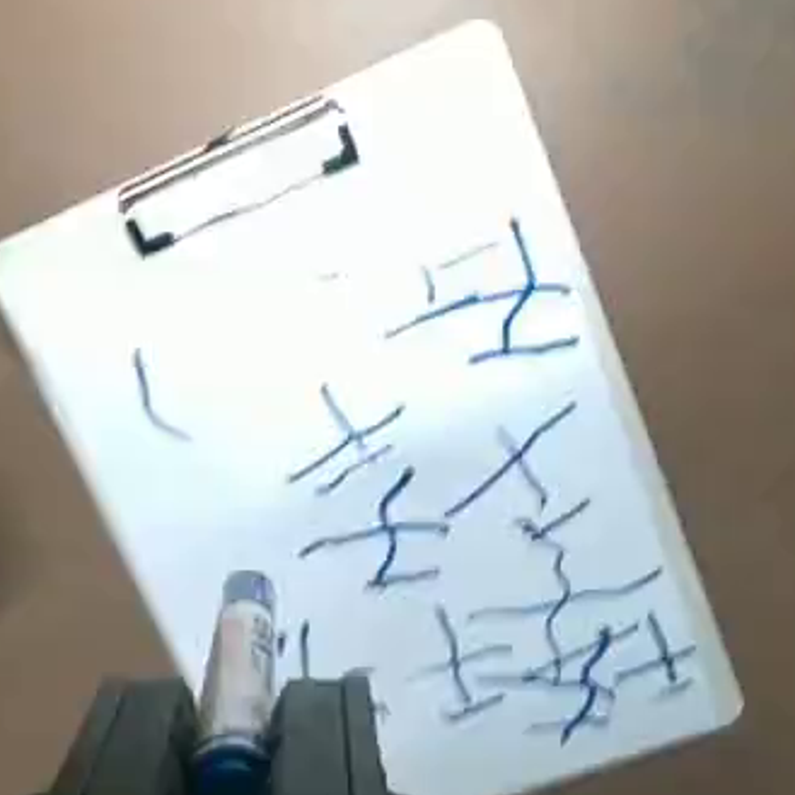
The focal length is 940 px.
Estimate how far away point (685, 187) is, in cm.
35.3
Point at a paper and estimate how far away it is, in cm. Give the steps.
Position in the image: (363, 402)
Opposite edges: (232, 132), (535, 791)
Size in the image = sqrt((535 - 232)^2 + (791 - 132)^2) = 725 px
Real size ≈ 31.0 cm
Distance = focal length * real size / size in the image = 940 * 31.0 / 725 = 40.2 cm
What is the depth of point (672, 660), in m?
0.397
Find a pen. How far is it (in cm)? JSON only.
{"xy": [235, 692], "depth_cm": 14.6}
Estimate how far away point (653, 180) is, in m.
0.353
